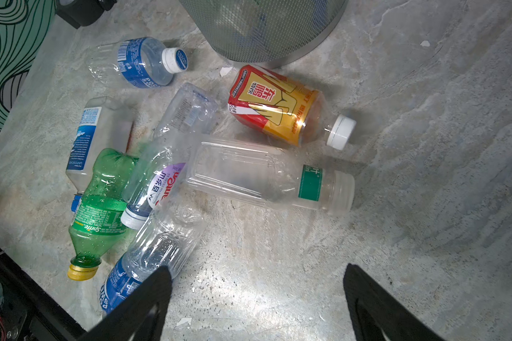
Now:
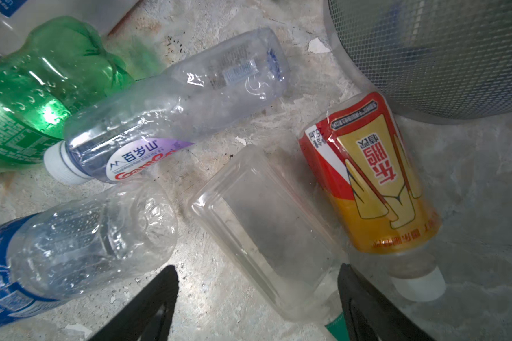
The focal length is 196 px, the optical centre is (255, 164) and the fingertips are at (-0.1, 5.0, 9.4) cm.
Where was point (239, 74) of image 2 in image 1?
[193, 116]
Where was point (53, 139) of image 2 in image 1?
[122, 212]
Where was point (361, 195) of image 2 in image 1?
[267, 114]
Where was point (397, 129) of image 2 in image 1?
[265, 71]
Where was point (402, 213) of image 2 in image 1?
[289, 104]
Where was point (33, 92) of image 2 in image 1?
[104, 191]
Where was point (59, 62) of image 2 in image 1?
[109, 170]
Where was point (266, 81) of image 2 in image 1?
[207, 107]
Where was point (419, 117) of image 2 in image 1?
[300, 54]
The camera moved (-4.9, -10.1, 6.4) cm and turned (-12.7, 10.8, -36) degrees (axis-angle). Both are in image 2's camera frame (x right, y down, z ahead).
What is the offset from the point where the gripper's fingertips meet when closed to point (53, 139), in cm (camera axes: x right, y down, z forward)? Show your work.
Match in image 1: (122, 212)
Lens distortion: small, but non-square pixels can throw off triangulation
Estimated depth ~ 14.6 cm
Right of the camera = (x - centre x) * depth / focal length = (53 - 255) * 14.6 / 196 = -15.0 cm
Down from the camera = (y - centre y) * depth / focal length = (139 - 164) * 14.6 / 196 = -1.9 cm
Offset = (right, down, depth) - fingertips = (-15.0, -1.9, 14.6) - (-0.1, 5.0, 9.4) = (-14.9, -6.9, 5.2) cm
Between the fingers? no
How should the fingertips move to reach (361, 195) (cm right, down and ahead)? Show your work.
Match in image 1: (267, 114)
Lens distortion: small
With the camera's turn undone = (267, 114) rotated by (12.7, -10.8, 36) degrees = (275, 74)
Disparity in y = 74 - 195 = -121 px
Pixels from centre = 74 - 164 = -90 px
Depth = (focal length * move down - pixels from centre * move ahead) / disparity = (196 * (-10.1) - (-90) * 6.4) / (-121) = (-1979.6 - (-576)) / (-121) = -1403.6 / (-121) = 11.6 cm
Right of the camera ~ 6.2 cm
Down from the camera ~ 1.7 cm
Offset = (right, down, depth) - fingertips = (6.2, 1.7, 11.6) - (-0.1, 5.0, 9.4) = (6.3, -3.3, 2.2) cm
Between the fingers? no
